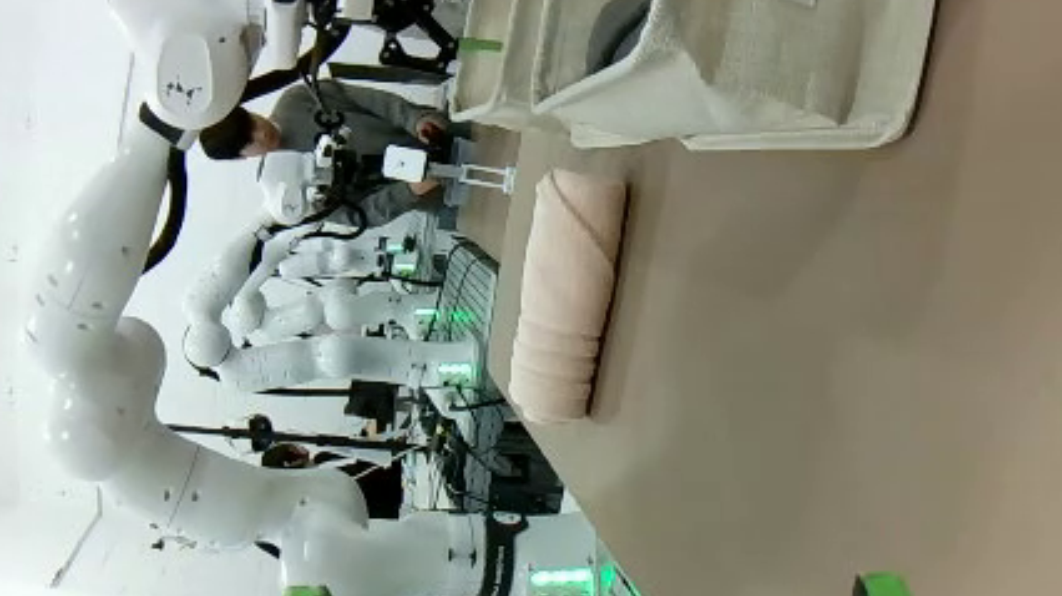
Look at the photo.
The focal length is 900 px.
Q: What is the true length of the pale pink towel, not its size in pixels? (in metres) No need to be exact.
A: 0.21 meters
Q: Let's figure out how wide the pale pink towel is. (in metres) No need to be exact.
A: 0.08 meters
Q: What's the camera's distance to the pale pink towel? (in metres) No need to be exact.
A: 0.74 meters
